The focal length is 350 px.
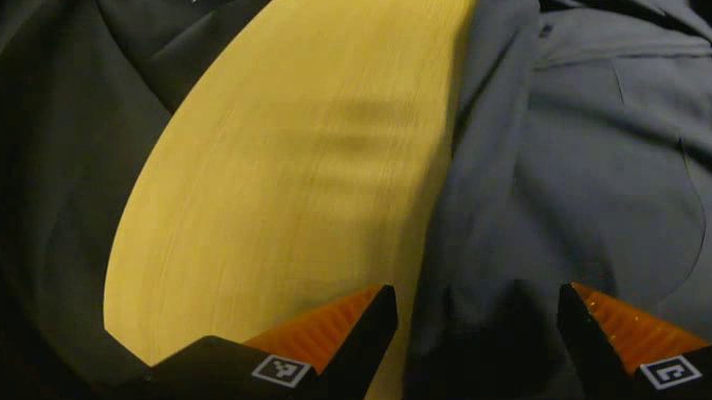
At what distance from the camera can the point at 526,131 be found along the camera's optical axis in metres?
0.203

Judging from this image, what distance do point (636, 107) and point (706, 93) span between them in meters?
0.087

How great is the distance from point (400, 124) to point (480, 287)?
141 millimetres

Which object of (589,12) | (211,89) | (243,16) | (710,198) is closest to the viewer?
(710,198)

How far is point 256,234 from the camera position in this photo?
23.2 cm

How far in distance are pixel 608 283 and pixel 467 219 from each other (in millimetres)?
94

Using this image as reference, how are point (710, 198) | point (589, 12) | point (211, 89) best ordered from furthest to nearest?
1. point (211, 89)
2. point (589, 12)
3. point (710, 198)

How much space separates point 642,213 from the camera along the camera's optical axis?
15.3 centimetres

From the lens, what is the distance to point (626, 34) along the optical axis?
0.201 m

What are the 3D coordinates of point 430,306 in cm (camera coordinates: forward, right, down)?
(16.9, 3.4, 6.4)

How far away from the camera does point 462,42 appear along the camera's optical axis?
0.266m

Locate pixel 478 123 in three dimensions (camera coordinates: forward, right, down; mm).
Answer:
(200, 77, -55)

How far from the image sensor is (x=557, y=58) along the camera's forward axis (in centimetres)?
22.0

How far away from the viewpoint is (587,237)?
161mm

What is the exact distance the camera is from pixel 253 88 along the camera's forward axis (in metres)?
0.312

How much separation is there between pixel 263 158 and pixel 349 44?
0.507 feet

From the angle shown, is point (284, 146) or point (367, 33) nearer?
point (284, 146)

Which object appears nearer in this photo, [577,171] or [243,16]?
[577,171]

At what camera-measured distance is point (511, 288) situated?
0.164 meters

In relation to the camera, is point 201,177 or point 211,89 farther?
point 211,89

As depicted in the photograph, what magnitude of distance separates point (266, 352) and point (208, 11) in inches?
27.38

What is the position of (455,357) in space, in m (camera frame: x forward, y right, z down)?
(0.157, 0.043, 0.096)

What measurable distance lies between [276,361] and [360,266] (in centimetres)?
11.5
